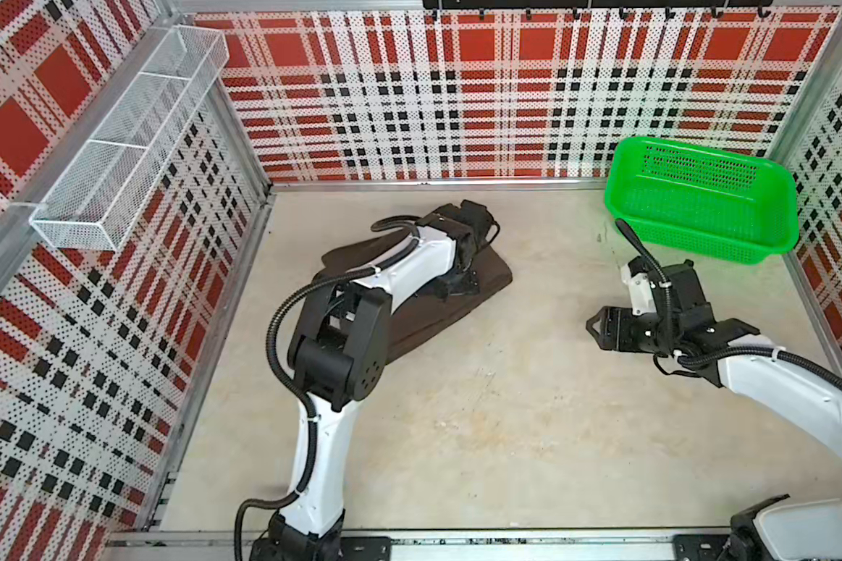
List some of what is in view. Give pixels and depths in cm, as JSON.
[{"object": "green plastic basket", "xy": [726, 203], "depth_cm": 119.5}, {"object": "black hook rail", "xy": [527, 1], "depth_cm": 90.8}, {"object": "white wire mesh shelf", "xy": [96, 202], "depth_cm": 70.2}]
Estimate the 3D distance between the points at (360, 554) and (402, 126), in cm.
82.1
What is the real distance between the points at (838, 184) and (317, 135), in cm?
108.3
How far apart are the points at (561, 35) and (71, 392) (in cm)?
96.7
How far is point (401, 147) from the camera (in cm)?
124.0
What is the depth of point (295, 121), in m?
1.154
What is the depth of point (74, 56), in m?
0.731
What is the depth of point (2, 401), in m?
0.616
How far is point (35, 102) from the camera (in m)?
0.667
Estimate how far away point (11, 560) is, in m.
0.625
